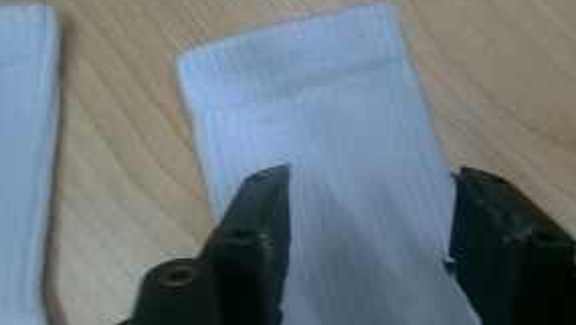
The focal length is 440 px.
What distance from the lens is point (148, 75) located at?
0.15 metres

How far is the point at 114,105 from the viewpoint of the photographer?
0.472 ft

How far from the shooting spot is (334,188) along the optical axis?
129 millimetres

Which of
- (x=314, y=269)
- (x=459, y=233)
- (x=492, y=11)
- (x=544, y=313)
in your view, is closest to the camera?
(x=544, y=313)

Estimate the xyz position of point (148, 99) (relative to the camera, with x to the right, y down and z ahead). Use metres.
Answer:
(-0.044, -0.020, 0.144)

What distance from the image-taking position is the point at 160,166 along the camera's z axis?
13.6 centimetres

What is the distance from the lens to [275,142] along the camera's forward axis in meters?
0.13

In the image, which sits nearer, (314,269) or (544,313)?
(544,313)

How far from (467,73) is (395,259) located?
6.6cm

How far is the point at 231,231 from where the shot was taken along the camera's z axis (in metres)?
0.08

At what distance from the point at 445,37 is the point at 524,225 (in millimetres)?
93

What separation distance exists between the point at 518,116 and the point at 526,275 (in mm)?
83

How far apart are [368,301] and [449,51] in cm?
8.5

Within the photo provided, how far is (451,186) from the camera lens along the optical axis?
0.13 m

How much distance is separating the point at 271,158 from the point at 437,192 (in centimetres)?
5.0

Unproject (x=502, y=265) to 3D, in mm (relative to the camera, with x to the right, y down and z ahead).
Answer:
(37, 18, 72)

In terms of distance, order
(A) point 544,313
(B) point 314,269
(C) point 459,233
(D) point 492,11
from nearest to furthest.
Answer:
(A) point 544,313 → (C) point 459,233 → (B) point 314,269 → (D) point 492,11

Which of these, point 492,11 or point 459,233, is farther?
point 492,11

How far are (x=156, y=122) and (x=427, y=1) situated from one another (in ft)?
0.32

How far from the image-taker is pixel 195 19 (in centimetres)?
15.3

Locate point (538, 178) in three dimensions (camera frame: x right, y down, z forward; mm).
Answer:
(77, 5, 127)

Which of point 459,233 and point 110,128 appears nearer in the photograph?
point 459,233

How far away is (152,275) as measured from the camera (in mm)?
72
